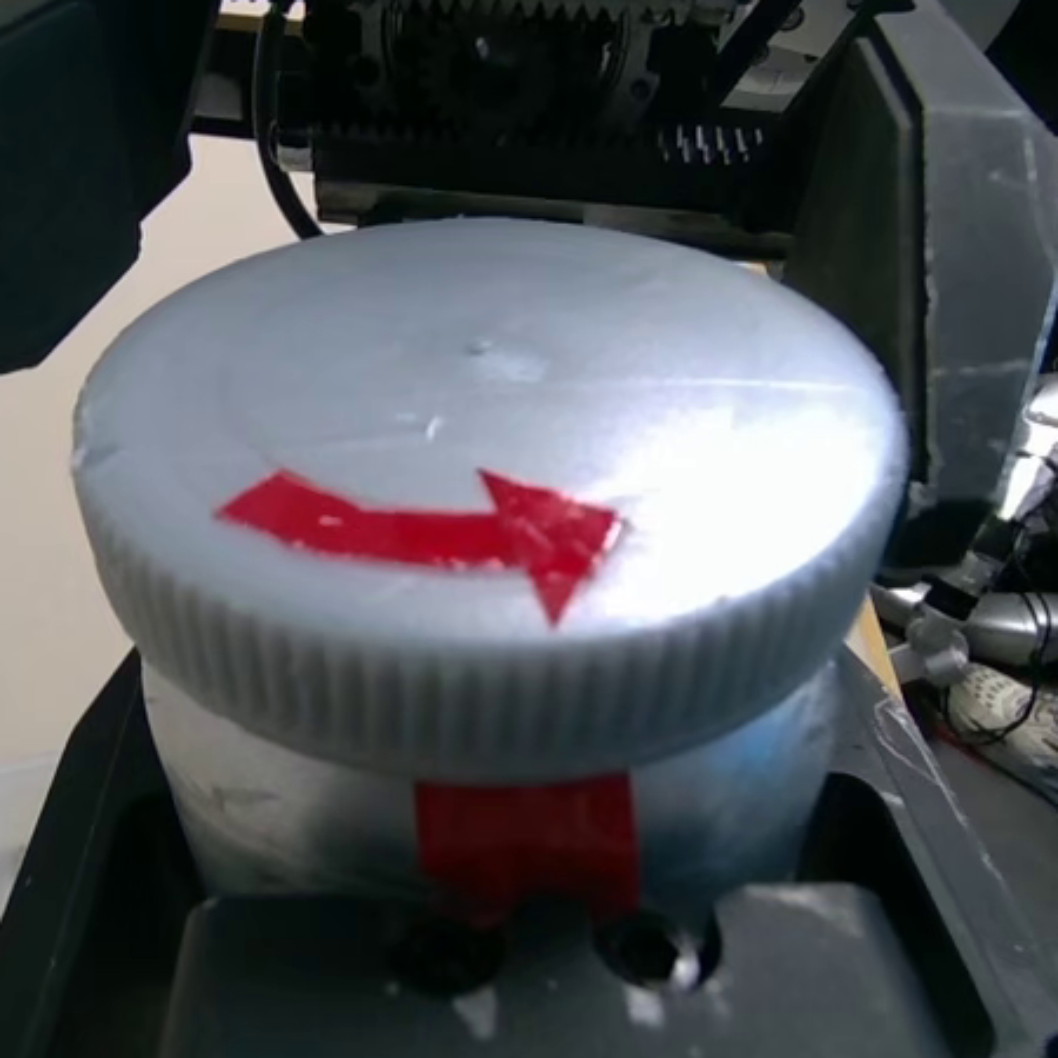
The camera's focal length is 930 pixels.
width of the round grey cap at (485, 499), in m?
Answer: 0.055 m
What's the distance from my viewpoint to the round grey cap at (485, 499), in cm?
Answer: 6.0 cm
